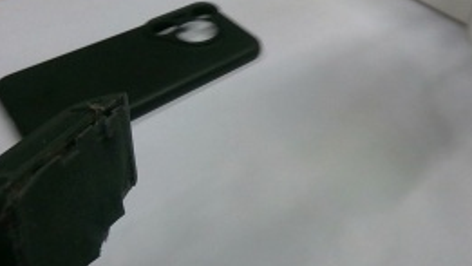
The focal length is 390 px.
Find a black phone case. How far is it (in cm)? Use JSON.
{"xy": [147, 64], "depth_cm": 26.3}
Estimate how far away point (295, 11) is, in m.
0.346
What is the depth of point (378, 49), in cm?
31.6
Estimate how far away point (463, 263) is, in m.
0.192
